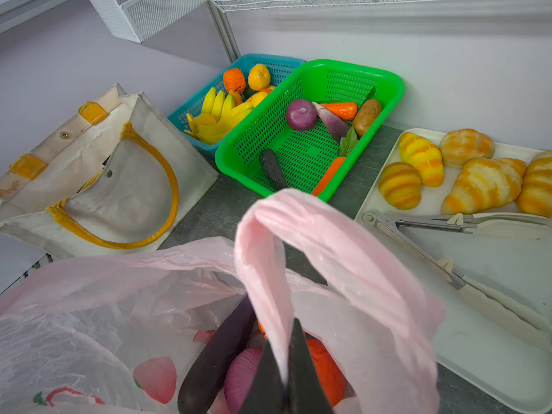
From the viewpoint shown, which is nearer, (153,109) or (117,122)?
(153,109)

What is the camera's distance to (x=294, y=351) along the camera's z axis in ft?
0.24

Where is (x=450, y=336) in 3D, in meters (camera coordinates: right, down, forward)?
(0.225, 0.156, 0.297)

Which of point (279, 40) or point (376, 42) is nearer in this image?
point (376, 42)

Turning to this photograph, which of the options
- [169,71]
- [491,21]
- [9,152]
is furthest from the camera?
[169,71]

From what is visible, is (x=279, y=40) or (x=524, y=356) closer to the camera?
(x=524, y=356)

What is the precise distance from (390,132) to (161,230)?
0.52 metres

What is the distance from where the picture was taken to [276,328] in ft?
0.25

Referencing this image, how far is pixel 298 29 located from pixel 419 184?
17.87 inches

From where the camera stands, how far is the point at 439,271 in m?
0.32

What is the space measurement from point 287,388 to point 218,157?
17.54 inches

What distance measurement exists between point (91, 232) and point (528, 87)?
73.0 centimetres

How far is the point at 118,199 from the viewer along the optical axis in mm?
392

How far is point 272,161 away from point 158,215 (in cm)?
25.5

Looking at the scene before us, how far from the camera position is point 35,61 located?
48.2 cm

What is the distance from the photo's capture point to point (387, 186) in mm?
404

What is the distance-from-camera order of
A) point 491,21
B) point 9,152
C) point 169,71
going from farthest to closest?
point 169,71
point 9,152
point 491,21

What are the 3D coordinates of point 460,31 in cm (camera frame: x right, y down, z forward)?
(30.3, -27.1, 36.1)

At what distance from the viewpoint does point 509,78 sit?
35.8 centimetres

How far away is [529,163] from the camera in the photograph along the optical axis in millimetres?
373

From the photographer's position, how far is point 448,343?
29.4cm

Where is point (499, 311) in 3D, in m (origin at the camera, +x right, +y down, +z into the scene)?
(0.272, 0.119, 0.276)

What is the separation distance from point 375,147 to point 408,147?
0.08 metres
